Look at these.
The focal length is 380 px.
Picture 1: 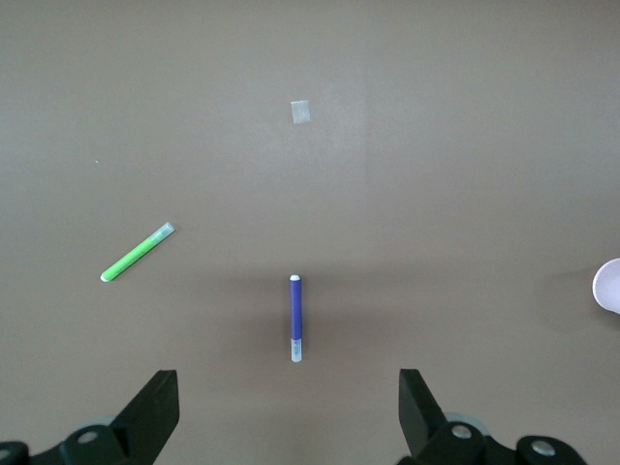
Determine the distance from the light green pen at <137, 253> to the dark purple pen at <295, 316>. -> 25.0 centimetres
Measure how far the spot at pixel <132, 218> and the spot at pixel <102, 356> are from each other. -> 22.3 centimetres
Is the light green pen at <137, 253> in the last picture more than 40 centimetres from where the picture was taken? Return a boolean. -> true
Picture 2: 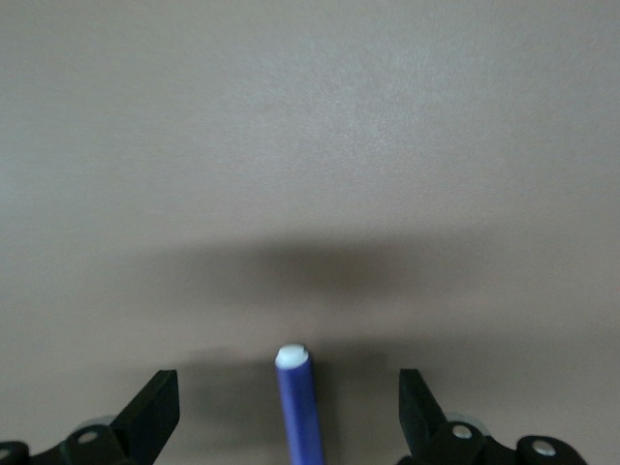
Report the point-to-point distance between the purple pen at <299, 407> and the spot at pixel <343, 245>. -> 7.3 centimetres
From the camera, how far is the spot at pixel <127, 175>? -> 16.2 centimetres
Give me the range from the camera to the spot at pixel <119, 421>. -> 11.5 centimetres
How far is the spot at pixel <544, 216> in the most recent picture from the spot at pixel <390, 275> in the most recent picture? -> 7.0 centimetres
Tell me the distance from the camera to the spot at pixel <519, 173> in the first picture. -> 52.8 centimetres
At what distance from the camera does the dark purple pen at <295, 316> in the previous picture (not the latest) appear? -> 55.4 centimetres
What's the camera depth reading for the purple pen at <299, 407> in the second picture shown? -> 16.2 centimetres
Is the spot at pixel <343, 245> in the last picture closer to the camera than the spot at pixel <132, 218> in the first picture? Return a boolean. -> true
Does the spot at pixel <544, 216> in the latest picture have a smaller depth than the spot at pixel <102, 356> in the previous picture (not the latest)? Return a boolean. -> true
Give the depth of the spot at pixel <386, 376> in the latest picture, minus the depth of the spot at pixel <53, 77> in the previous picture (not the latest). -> -34.7 centimetres
